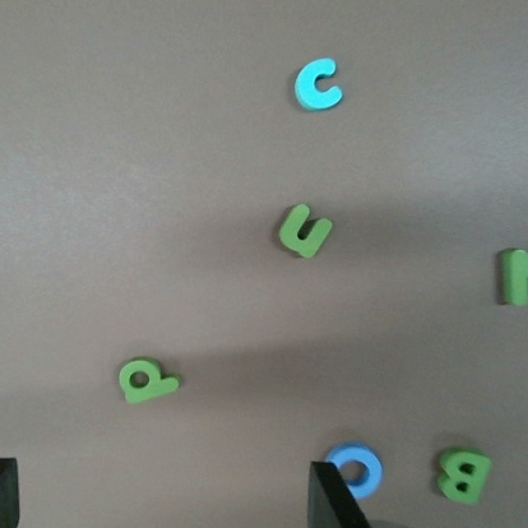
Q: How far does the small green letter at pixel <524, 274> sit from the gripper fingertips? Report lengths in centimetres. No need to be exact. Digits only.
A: 23
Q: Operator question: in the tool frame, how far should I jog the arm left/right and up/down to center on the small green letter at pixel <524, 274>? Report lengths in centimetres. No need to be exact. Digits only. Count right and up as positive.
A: 19, 7
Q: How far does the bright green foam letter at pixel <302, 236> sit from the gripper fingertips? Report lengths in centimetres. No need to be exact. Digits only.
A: 17
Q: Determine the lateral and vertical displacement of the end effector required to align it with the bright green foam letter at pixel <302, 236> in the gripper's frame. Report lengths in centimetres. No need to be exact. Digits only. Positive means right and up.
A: 7, 9
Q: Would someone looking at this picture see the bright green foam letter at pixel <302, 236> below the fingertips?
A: no
